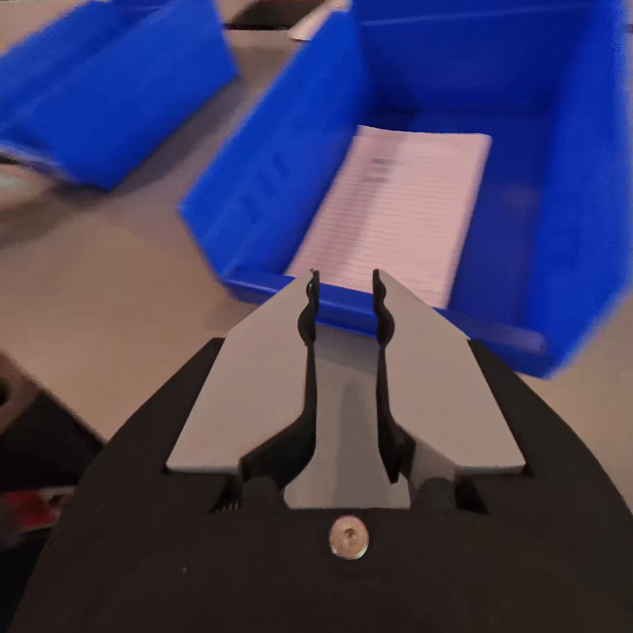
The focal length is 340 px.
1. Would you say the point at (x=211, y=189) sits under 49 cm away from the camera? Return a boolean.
True
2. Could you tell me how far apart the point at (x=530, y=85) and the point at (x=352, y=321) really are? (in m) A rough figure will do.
About 0.29 m.
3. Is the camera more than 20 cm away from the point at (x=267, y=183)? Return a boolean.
True
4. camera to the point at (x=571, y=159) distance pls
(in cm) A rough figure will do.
About 20 cm.
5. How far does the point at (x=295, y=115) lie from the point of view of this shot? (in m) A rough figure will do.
About 0.26 m.
